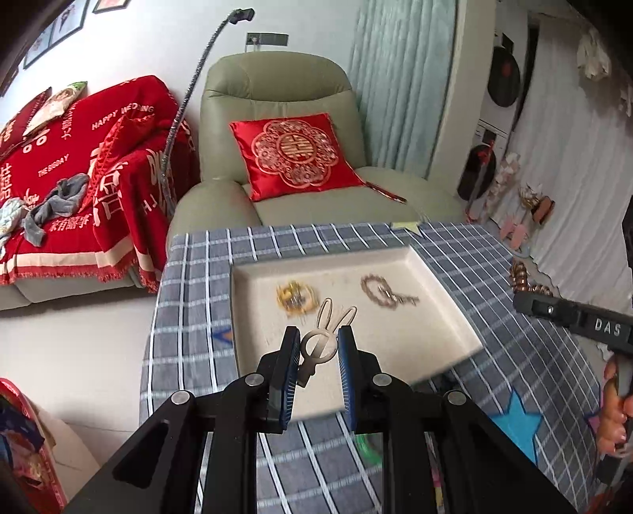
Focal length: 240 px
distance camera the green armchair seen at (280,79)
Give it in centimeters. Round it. 82 centimeters
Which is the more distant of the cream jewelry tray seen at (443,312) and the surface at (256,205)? the surface at (256,205)
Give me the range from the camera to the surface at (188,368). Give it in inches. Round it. 9 inches
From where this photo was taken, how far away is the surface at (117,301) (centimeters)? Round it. 85 centimeters
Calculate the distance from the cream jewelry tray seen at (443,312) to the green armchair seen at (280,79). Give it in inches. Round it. 43 inches
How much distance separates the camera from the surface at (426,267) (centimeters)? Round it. 36 centimeters
